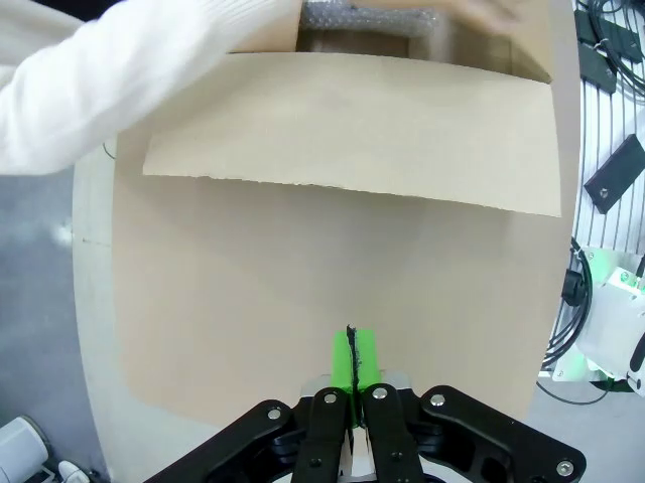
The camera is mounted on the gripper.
which is deeper pixel column 455, row 72 or pixel column 161, row 234
Answer:
pixel column 161, row 234
which is deeper pixel column 424, row 252 or pixel column 221, row 403
Answer:
pixel column 221, row 403
which is deeper pixel column 273, row 77 or pixel column 35, row 235
Answer:
pixel column 35, row 235
How far is pixel column 271, row 407 from me, looking through this camera? In centimetres, please. Just the number.
Answer:
10.5
Please compute the straight-line distance between pixel column 455, row 72 and pixel column 271, row 407. In centimetres, please. Just the number.
Answer:
27.6
